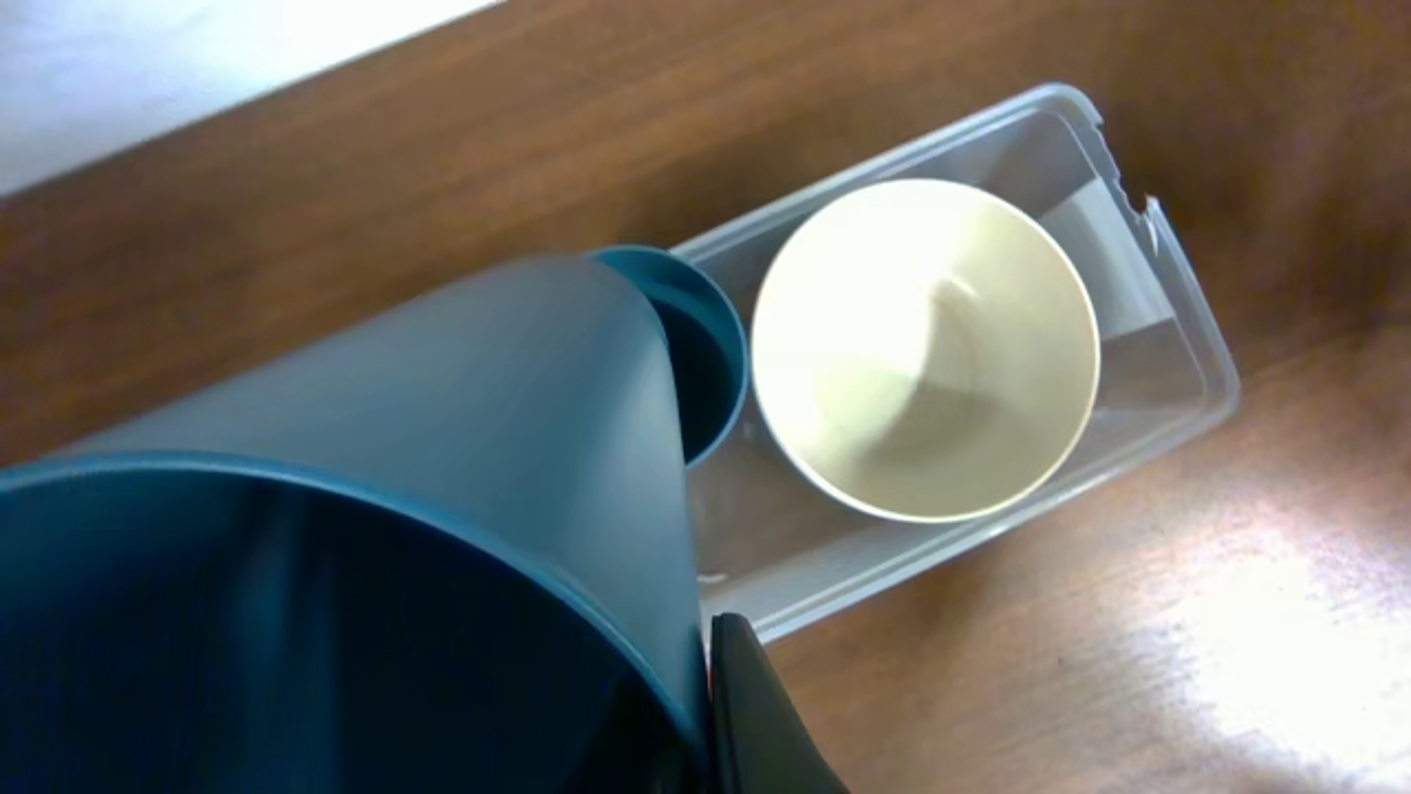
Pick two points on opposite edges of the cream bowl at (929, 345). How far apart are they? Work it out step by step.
Physical size ~ 16.7 cm
Opposite edges: (925, 179), (925, 521)
Apparent size = 521 - 179 = 342 px
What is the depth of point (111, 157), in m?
0.464
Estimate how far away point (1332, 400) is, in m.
0.435
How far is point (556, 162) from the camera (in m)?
0.457
